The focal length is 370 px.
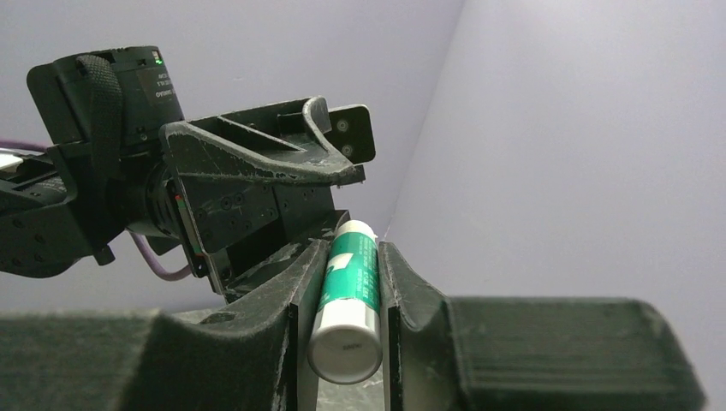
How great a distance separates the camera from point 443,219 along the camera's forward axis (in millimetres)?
859

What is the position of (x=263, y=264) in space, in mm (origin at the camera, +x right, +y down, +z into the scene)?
(-54, 31, 188)

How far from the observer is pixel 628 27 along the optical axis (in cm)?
57.5

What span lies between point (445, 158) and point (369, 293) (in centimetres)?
77.8

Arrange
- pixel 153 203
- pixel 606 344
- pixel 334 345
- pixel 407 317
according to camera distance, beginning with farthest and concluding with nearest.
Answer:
1. pixel 153 203
2. pixel 334 345
3. pixel 407 317
4. pixel 606 344

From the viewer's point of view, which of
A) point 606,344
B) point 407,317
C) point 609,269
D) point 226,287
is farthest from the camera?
point 609,269

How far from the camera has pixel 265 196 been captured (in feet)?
0.65

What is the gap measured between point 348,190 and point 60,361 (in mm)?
837

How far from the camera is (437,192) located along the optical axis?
2.868ft

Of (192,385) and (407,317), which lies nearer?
(192,385)

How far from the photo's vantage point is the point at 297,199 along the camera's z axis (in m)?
0.22

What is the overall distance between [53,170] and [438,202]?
726 mm

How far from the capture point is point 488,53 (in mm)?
777

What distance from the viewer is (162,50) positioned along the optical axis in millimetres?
542

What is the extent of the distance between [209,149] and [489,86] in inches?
29.14

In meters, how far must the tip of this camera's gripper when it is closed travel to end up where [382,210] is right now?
0.81

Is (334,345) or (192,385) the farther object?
(334,345)

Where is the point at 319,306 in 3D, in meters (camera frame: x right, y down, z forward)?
(-0.015, 0.031, 0.110)

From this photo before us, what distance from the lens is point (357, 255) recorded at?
13.2 centimetres

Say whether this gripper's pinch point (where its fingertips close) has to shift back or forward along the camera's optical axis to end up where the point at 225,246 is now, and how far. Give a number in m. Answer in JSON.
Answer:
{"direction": "forward", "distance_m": 0.026}

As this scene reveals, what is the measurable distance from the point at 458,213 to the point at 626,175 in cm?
32.9

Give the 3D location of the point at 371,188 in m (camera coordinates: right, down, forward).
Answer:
(0.005, -0.036, 0.906)

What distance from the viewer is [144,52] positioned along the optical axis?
0.21 m

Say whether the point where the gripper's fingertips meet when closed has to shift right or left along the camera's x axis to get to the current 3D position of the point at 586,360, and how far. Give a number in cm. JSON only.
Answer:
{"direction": "right", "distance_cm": 2.4}

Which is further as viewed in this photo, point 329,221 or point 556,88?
point 556,88

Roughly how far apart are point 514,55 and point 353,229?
713 mm

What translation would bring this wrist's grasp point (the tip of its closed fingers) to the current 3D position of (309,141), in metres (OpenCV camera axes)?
(-0.021, -0.046, 0.015)
